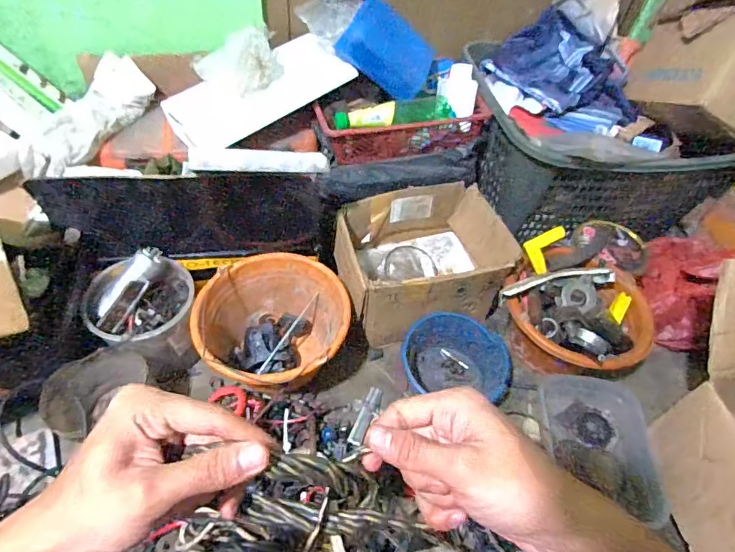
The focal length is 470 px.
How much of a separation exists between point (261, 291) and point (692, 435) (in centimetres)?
74.7

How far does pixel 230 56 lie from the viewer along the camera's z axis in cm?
78.8

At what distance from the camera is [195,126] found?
83.9cm

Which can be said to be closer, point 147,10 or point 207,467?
point 207,467

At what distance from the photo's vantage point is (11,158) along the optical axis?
0.777m

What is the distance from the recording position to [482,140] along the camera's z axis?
3.105ft

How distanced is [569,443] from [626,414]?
0.114 m

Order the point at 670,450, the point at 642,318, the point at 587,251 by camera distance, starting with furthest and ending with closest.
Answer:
the point at 587,251 > the point at 642,318 > the point at 670,450

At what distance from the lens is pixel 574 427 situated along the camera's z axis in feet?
2.862

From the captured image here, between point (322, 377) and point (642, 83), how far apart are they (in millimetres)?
882

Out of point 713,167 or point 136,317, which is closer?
point 136,317

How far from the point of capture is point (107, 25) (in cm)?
86.8

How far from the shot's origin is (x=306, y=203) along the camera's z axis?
0.877 m

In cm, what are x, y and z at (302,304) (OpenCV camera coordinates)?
(-12.5, 5.5, 89.8)

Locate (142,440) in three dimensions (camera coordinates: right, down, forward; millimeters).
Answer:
(-116, 85, 240)

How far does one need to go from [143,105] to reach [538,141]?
0.745 metres

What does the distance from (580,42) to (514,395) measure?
75.8 centimetres

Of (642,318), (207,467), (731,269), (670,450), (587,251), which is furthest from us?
(587,251)

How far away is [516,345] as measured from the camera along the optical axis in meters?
0.951

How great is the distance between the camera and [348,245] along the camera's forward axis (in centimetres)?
82.8

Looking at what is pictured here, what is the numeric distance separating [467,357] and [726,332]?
40.8 centimetres

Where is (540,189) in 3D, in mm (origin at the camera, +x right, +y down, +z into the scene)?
(339, -169, 913)
